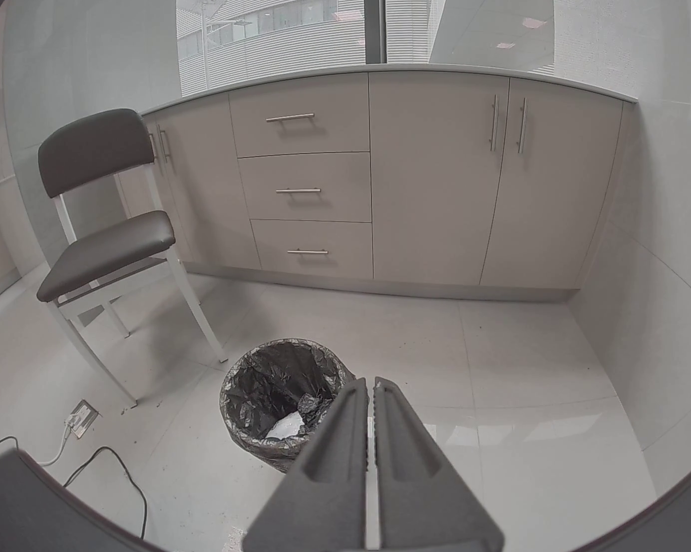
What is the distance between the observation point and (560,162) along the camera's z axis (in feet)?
1.801

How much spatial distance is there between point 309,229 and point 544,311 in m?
0.961

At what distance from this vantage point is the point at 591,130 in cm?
46.8

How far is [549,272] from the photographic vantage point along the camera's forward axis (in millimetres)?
751

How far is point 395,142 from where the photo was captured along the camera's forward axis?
64.9 cm

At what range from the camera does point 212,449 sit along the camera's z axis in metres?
0.562

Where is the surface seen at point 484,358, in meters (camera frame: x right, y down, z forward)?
(0.427, 0.269, 0.733)

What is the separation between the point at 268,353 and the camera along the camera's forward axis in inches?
20.93

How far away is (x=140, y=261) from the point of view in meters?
0.546

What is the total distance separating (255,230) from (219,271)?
0.414 m

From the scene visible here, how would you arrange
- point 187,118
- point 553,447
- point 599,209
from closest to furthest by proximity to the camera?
point 553,447 → point 599,209 → point 187,118

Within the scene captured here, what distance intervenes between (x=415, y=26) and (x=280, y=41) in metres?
0.649

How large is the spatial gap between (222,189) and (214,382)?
2.142ft

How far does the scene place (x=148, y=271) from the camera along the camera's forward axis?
21.52 inches

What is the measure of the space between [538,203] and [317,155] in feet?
2.270

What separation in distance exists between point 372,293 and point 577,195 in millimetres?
824

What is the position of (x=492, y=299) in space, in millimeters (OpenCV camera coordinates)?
(583, 107, 938)

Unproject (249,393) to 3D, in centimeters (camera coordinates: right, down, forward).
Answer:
(-19.3, 23.7, 49.1)

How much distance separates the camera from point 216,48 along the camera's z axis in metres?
1.003

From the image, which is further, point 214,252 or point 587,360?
point 214,252

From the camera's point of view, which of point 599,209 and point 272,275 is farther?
point 272,275

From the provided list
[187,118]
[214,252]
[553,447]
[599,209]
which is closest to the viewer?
[553,447]

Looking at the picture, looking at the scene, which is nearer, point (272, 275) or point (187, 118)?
point (187, 118)
